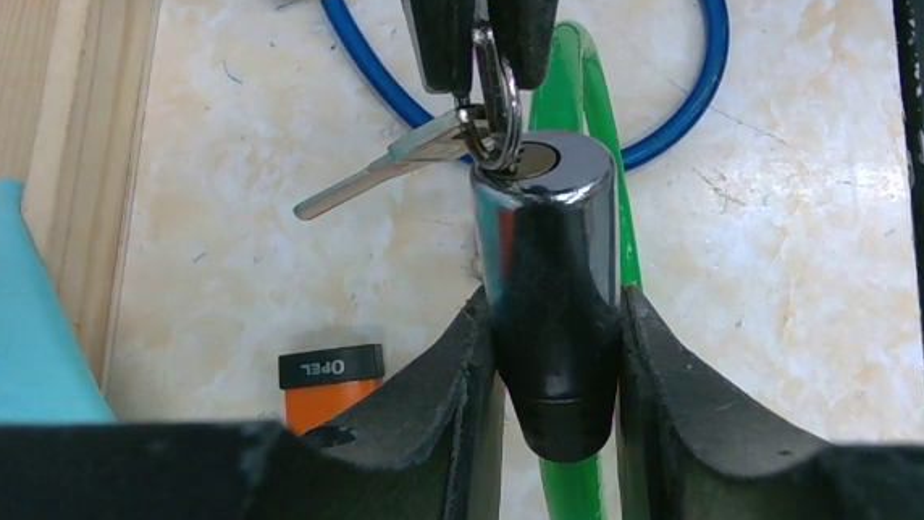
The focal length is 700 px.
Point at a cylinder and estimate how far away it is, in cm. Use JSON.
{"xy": [543, 202], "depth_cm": 9.2}
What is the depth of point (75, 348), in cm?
29.7
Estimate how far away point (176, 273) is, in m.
0.357
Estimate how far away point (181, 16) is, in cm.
39.6
